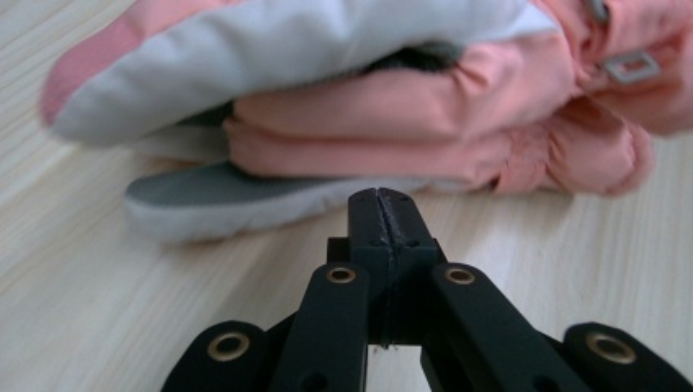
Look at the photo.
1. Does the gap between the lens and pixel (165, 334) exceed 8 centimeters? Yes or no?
yes
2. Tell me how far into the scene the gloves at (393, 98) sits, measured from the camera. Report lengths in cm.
11.2 centimeters
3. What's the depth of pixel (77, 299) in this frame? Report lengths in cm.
12.0 centimeters
